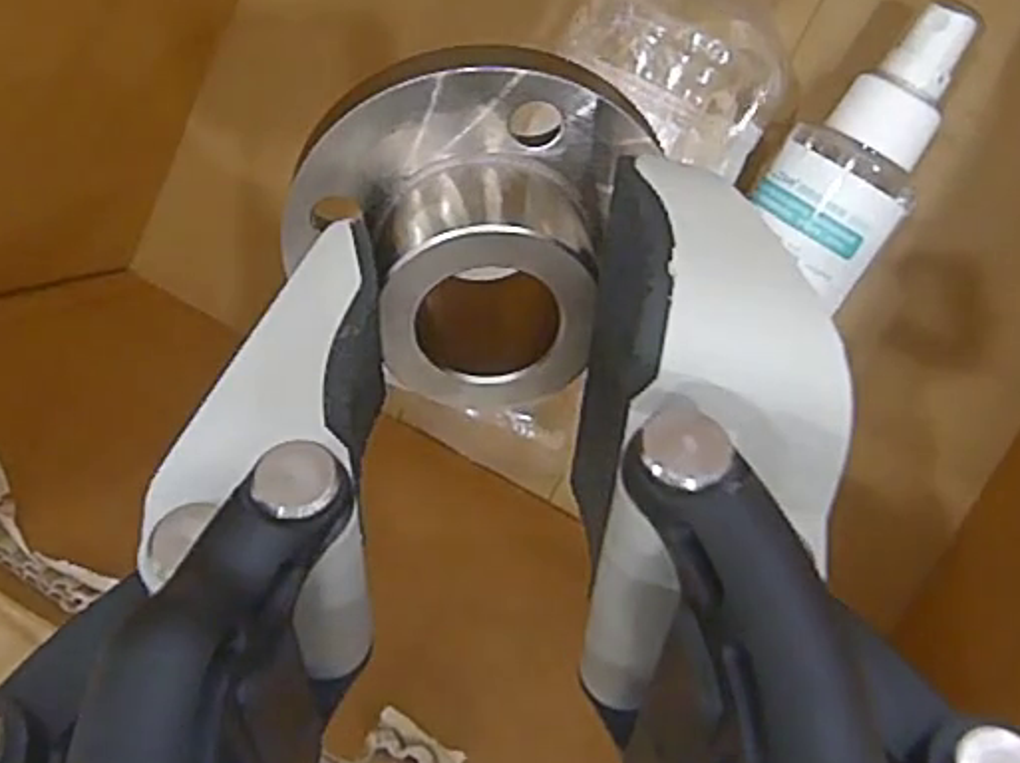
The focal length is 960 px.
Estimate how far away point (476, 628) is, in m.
0.234
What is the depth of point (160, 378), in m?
0.278
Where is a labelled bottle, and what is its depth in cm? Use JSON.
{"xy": [671, 20], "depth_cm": 25.1}
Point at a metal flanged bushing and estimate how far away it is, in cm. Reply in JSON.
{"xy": [478, 159], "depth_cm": 13.0}
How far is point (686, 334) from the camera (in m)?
0.097
